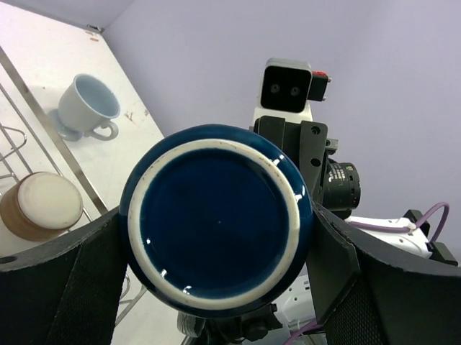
**Between the brown cup @ (15,219) and the dark blue ceramic mug, which is nearer the lens?**
dark blue ceramic mug

**How wide is the dark blue ceramic mug where the fingers would close on it in inches?**
3.0

**Could you tell me how far apart the dark blue ceramic mug @ (217,218) and the brown cup @ (15,219) really are in inches?**
10.3

**Camera distance of the beige cup @ (42,206) in inches?**
10.9

